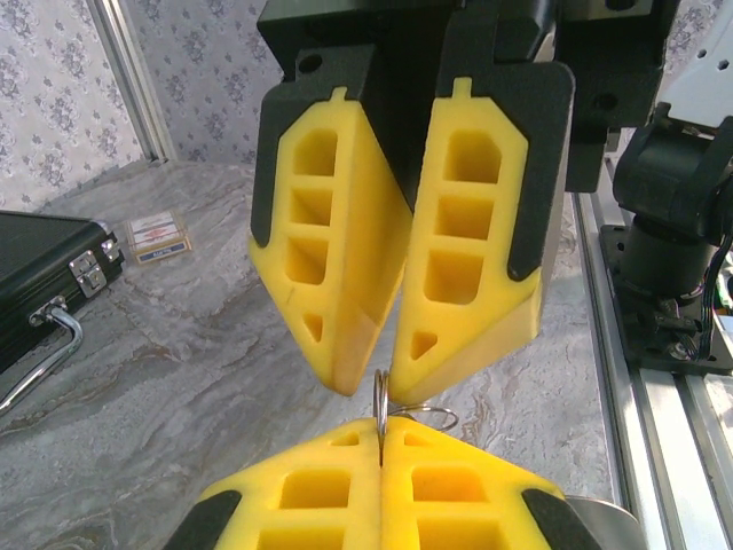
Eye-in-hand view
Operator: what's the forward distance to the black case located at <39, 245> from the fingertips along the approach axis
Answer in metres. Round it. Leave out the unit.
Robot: 0.31
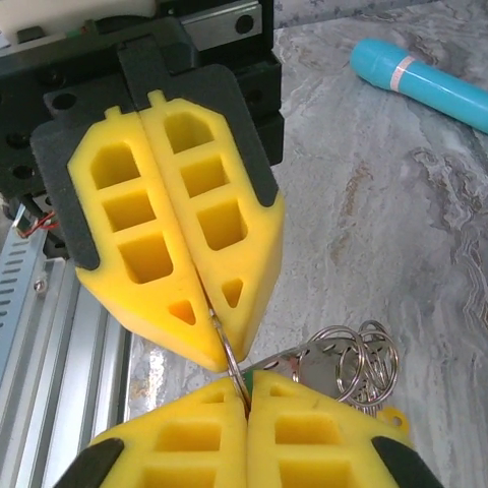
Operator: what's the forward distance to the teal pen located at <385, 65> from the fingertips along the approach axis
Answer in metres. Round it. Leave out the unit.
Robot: 0.39
